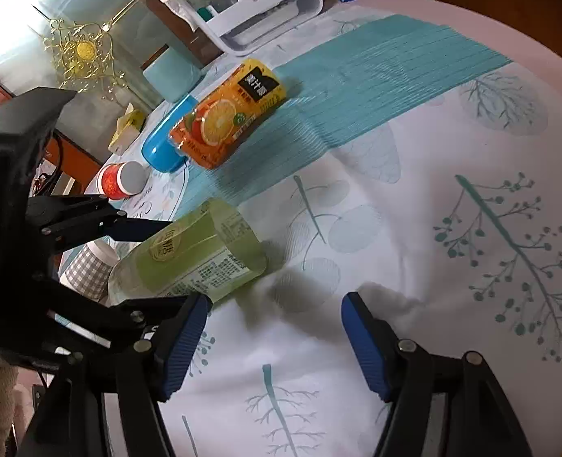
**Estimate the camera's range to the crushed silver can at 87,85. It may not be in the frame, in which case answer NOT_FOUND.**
NOT_FOUND

